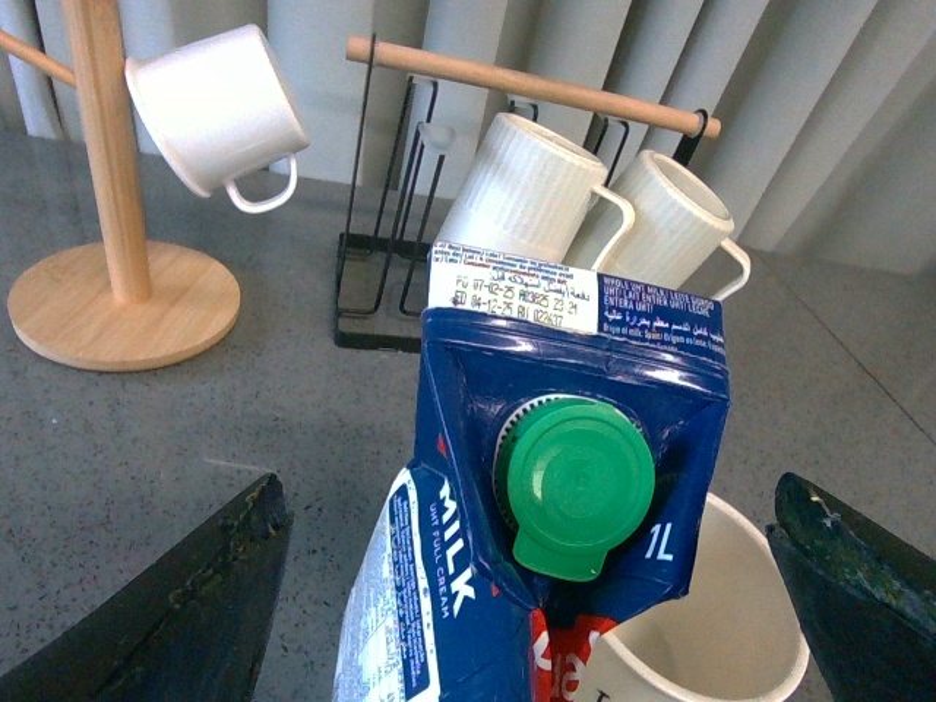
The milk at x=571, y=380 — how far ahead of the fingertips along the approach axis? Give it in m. 0.018 m
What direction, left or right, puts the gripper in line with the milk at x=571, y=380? right
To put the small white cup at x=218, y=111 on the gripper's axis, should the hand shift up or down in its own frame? up
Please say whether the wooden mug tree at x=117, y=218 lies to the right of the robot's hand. no
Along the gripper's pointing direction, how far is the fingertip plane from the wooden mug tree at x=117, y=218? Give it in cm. 24.4 cm
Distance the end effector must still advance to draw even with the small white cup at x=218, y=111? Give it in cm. 23.4 cm
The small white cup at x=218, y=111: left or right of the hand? left
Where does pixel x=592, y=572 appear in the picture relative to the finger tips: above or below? below
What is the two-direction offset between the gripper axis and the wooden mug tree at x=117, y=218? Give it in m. left 0.205 m; down 0.024 m
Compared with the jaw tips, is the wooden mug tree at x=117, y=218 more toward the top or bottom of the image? top
